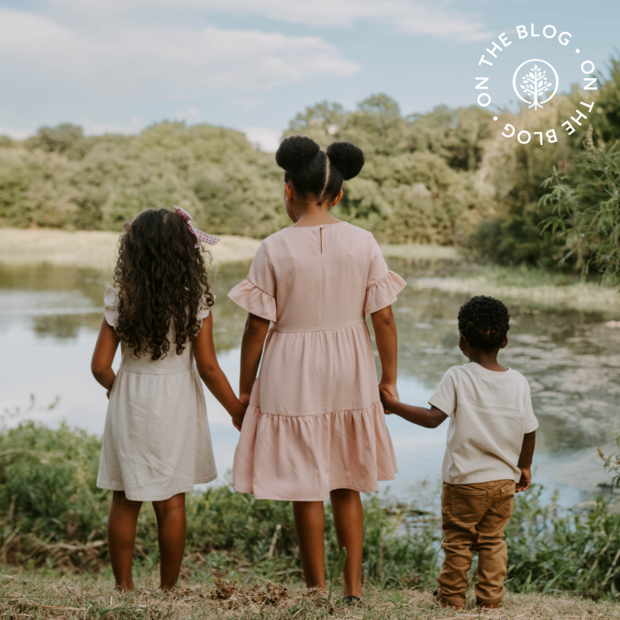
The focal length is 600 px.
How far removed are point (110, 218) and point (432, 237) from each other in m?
13.9

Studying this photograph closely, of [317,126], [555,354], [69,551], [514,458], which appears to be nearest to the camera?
[514,458]

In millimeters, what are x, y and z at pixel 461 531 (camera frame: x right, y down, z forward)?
(449, 658, 1775)

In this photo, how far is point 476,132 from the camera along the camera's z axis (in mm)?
25625

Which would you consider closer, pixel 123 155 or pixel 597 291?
pixel 597 291

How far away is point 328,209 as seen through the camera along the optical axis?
1851mm

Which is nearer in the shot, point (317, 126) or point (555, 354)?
point (555, 354)

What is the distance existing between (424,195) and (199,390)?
69.2ft

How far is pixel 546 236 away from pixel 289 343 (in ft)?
43.2

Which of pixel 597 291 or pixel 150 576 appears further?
pixel 597 291

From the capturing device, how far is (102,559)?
2.73 meters

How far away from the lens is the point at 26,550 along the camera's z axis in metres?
2.76

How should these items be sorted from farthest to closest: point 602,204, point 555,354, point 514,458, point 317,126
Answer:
1. point 317,126
2. point 555,354
3. point 602,204
4. point 514,458

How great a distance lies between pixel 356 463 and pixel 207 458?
502 mm

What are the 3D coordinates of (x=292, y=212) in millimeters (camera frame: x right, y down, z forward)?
(-57, -310, 1895)

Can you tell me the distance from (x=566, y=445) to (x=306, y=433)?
2913 mm

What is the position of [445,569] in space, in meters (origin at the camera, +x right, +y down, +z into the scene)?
(0.41, 0.77, 1.78)

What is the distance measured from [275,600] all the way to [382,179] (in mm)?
20917

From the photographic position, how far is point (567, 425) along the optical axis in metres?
4.40

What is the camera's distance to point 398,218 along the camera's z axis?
2162 centimetres

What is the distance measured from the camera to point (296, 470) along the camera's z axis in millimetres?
1756

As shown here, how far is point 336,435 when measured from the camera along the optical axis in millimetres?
1810

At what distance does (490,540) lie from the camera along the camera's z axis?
1.77 metres
